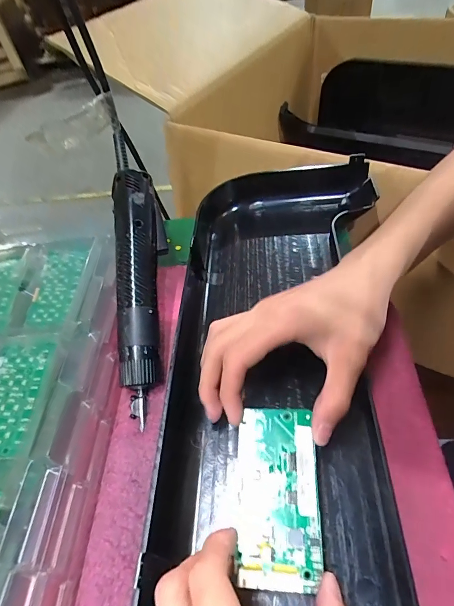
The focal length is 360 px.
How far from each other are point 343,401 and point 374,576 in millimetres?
94

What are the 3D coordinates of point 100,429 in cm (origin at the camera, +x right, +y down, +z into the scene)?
(-9.7, 9.7, 27.9)

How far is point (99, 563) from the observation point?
22.6cm

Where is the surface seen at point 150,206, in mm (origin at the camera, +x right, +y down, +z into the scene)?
(-70, -87, 329)

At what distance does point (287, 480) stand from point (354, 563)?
2.21 inches

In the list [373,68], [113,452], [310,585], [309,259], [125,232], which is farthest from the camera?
[373,68]

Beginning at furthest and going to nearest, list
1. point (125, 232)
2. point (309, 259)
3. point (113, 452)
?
1. point (309, 259)
2. point (125, 232)
3. point (113, 452)

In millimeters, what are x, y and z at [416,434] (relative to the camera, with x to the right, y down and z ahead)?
(129, 90, 248)

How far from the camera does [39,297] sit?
0.339 m

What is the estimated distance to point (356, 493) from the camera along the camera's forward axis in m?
0.230

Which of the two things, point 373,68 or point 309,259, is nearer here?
point 309,259

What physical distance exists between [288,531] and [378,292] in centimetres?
15.5

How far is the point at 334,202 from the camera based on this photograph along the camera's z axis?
16.16 inches

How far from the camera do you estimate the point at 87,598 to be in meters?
0.215

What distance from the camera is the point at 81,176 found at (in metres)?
1.749

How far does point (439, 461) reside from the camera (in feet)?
0.772

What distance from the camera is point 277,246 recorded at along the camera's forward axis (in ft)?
1.256

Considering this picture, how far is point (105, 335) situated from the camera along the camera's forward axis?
0.980ft

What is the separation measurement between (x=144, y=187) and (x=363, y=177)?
0.237 metres

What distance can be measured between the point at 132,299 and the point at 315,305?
0.148 metres

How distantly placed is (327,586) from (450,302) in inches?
15.18

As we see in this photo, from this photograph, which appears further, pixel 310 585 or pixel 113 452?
pixel 113 452

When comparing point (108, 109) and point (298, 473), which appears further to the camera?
point (108, 109)
